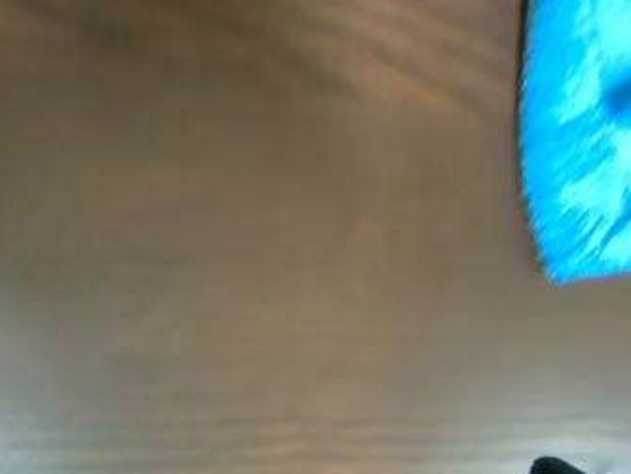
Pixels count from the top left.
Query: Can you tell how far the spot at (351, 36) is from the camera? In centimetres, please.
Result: 26.6 centimetres
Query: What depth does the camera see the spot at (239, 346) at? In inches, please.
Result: 9.6 inches
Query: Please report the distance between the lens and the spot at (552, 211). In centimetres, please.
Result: 32.3 centimetres
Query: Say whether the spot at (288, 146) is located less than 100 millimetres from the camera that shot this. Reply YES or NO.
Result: NO
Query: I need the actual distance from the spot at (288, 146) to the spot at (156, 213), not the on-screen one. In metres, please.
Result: 0.062 metres
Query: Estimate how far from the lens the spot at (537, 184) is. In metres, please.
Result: 0.321 metres
